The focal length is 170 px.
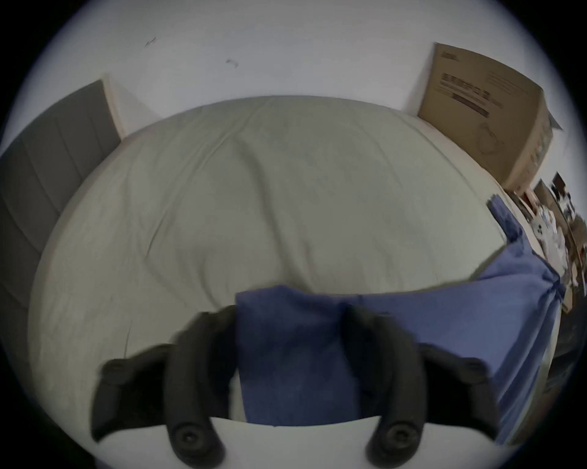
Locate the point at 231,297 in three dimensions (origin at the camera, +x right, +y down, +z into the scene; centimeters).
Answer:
(-4.5, 4.6, 11.7)

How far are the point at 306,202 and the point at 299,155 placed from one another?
105mm

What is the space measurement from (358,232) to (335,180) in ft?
0.263

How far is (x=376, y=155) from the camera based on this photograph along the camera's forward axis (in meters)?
0.252

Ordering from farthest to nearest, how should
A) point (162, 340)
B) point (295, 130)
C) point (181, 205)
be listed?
point (295, 130)
point (181, 205)
point (162, 340)

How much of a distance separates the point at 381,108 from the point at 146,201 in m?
0.880

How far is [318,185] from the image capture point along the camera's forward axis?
0.636 ft

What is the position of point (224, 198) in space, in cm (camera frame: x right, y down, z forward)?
(-7.7, -4.0, 18.1)

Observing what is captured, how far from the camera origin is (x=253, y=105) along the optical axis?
0.491 meters

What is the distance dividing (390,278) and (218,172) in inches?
9.36

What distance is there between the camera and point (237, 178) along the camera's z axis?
0.669ft

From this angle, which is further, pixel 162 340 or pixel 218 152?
pixel 218 152

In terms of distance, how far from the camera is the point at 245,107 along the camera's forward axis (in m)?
0.466

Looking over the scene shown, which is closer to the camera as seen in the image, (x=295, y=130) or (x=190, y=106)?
(x=295, y=130)

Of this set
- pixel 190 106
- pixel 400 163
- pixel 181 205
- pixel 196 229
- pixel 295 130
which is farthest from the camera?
pixel 190 106

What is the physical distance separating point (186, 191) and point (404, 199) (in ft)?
0.904

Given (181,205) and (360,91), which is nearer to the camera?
(181,205)

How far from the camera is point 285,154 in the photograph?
9.49 inches

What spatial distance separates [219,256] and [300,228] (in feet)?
0.247

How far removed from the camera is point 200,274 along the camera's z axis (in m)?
0.128

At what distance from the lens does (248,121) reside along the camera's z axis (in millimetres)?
356

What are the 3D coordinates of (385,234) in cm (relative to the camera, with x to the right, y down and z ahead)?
(8.8, -0.1, 15.3)

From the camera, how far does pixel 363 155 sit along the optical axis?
248mm
